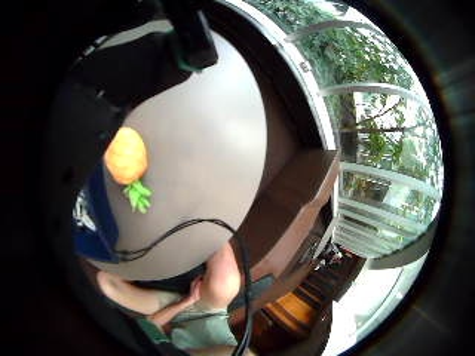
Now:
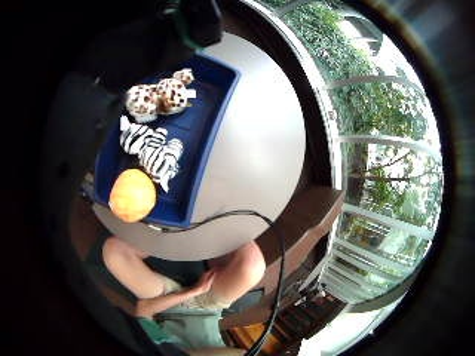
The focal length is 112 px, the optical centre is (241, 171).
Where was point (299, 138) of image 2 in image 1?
[249, 99]
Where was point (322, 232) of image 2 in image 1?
[321, 201]
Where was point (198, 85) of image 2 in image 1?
out of view
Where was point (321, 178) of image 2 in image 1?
[310, 141]
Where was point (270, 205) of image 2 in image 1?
[230, 204]
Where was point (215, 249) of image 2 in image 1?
[183, 265]
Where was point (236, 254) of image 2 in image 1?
[207, 266]
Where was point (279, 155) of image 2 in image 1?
[218, 133]
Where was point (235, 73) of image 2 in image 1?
out of view
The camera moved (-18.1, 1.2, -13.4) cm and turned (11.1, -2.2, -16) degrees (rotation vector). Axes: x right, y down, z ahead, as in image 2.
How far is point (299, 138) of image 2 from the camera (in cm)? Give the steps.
Match in image 1: (249, 99)
Lens distortion: too large to triangulate
Depth ≈ 47.5 cm
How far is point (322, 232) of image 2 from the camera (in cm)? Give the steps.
Match in image 1: (321, 201)
Lens distortion: too large to triangulate
Depth ≈ 82.8 cm
